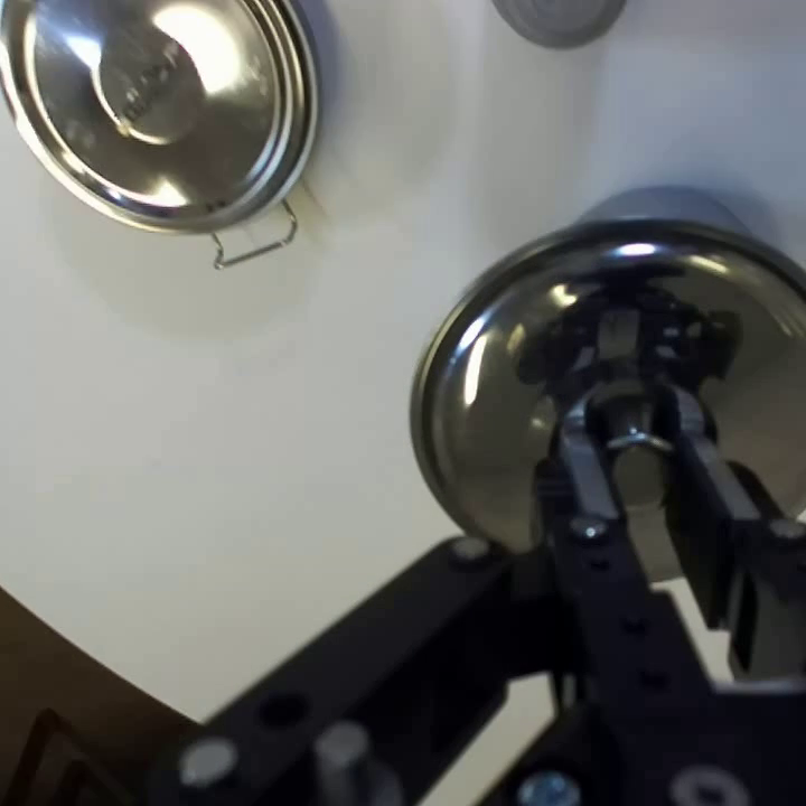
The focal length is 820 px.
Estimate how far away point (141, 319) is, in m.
0.358
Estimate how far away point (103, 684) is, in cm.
172.1
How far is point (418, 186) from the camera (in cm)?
32.1
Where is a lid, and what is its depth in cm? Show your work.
Pixel: (157, 87)
Edges: (13, 115), (316, 115)
Size in pixels = 316 - 13 = 303 px
Physical size ≈ 10.2 cm
Depth = focal length * physical size / size in pixels = 820 * 10.2 / 303 = 27.6 cm
